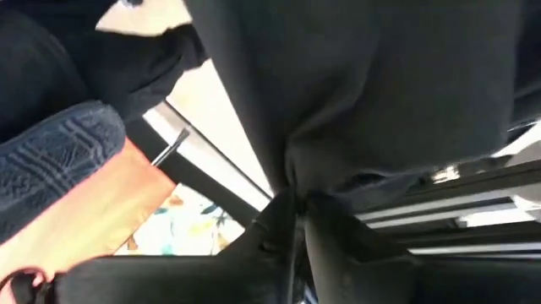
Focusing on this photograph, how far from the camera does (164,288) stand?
0.116 feet

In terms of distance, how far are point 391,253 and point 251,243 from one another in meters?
0.031

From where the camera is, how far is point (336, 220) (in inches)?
3.06

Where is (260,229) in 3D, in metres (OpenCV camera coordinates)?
(-0.003, 0.019, 0.069)

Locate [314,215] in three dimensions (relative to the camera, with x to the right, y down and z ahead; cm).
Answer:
(1.4, 2.0, 8.7)

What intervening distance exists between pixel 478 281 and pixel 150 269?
0.137 feet

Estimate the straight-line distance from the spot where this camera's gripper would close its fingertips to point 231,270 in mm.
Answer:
76

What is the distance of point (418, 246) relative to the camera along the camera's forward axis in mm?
253

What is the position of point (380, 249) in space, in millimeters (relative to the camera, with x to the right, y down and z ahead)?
(24, 21, 61)

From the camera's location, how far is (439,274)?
0.037 metres

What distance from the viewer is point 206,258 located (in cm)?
3.5

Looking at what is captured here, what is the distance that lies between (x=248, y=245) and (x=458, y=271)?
0.132 feet

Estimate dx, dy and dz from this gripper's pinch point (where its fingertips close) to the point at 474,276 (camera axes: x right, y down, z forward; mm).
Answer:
(15, -3, -75)

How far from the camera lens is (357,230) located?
0.069 meters

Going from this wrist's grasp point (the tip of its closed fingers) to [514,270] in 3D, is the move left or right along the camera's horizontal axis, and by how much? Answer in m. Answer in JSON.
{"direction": "right", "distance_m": 0.020}

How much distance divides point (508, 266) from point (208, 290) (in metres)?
0.038

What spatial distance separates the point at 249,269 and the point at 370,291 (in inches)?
1.38

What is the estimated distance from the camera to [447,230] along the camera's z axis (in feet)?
0.779

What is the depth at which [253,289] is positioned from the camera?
0.037 m

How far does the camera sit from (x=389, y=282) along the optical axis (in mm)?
50
